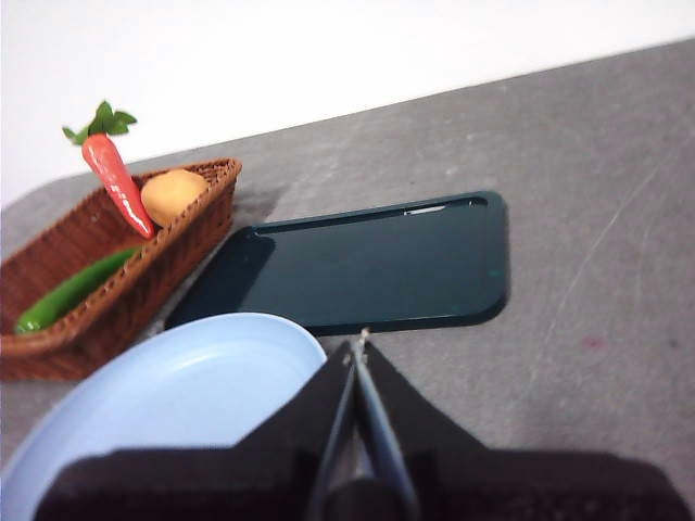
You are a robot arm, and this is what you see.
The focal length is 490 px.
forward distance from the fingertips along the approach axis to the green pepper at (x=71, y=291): 26.7 centimeters
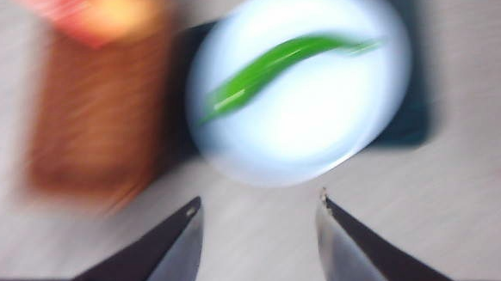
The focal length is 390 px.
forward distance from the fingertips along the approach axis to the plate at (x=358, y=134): 20.1 centimeters
